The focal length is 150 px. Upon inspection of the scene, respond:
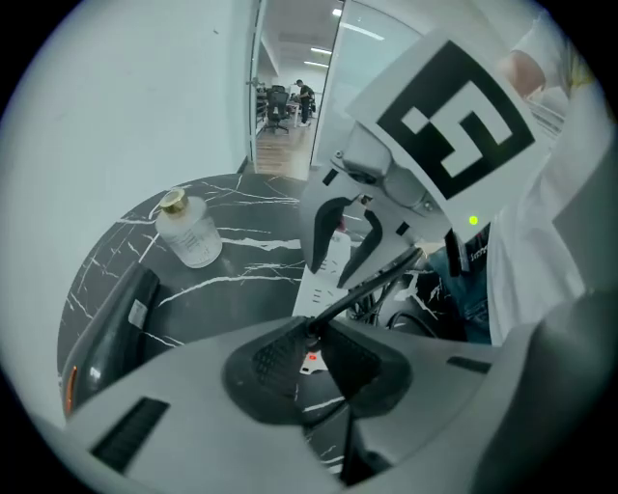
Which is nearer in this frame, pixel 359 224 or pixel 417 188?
pixel 417 188

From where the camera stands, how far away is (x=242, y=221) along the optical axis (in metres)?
0.246

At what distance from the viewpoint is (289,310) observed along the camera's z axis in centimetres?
17.2

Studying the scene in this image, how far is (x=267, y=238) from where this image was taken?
0.762ft

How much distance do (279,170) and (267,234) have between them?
201.4 centimetres

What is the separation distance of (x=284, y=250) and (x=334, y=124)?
217.8 centimetres

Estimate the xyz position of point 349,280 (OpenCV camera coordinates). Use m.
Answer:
(0.043, 0.033, 0.147)

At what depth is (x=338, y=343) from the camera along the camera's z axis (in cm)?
9.0

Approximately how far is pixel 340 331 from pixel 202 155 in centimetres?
118.2

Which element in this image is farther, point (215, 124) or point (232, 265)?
point (215, 124)

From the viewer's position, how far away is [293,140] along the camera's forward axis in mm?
2748

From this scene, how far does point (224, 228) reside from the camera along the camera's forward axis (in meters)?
0.231

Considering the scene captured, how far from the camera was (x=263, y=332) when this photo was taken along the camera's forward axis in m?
0.081

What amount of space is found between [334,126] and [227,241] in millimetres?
2196

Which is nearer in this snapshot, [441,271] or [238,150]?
[441,271]

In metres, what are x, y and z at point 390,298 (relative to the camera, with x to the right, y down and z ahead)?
(0.126, 0.077, 0.198)

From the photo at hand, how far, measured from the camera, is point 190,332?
0.428 ft

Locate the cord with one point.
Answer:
(376, 275)
